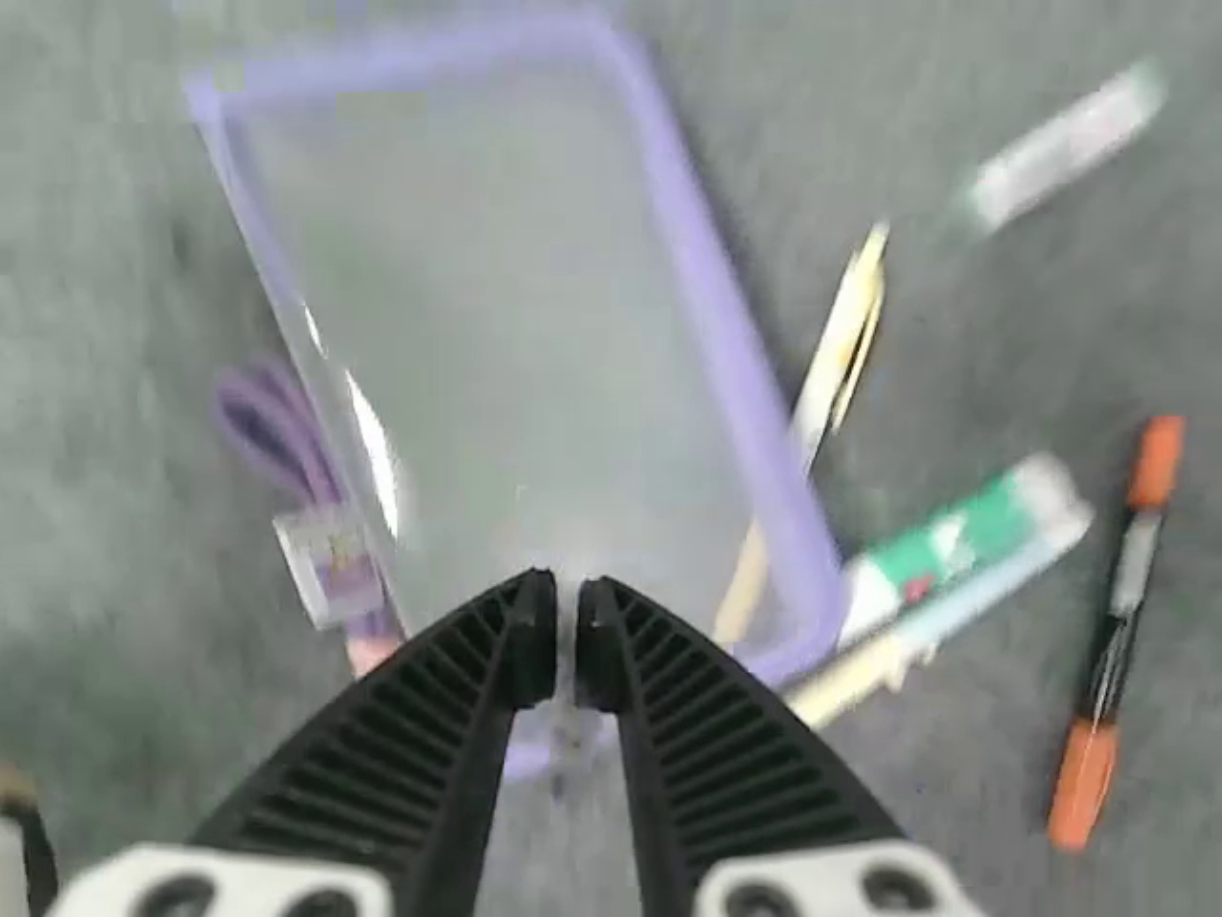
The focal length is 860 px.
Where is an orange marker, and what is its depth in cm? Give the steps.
Position in the image: (1108, 669)
Endpoints: (1066, 851), (1170, 416)
Apparent size = √((1170 − 1066)² + (851 − 416)²) = 447 px
Real size ≈ 14.1 cm
Depth = focal length × real size / apparent size = 860 × 14.1 / 447 = 27.1 cm
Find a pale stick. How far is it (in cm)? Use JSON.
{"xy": [841, 352], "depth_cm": 26.6}
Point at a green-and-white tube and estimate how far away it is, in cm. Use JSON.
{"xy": [965, 554], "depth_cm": 25.9}
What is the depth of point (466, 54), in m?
0.262
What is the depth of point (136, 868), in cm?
7.1
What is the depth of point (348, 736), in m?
0.094
